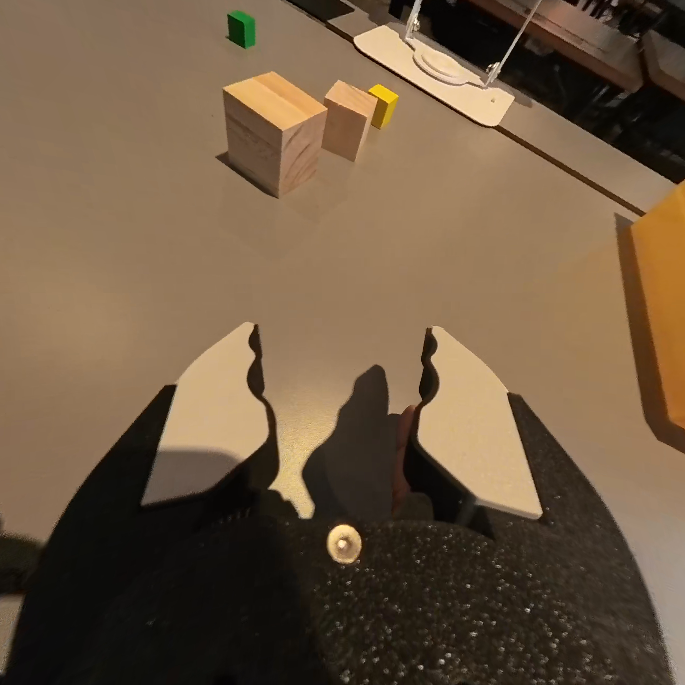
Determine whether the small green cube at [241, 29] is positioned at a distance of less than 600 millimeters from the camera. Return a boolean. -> true
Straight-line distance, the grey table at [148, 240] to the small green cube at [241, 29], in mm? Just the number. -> 288
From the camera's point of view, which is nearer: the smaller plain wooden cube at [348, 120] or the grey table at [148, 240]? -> grey table
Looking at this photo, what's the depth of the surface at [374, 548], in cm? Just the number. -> 4.8
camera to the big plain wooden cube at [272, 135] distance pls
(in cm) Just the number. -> 19.0
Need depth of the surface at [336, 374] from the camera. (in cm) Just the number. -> 17.4
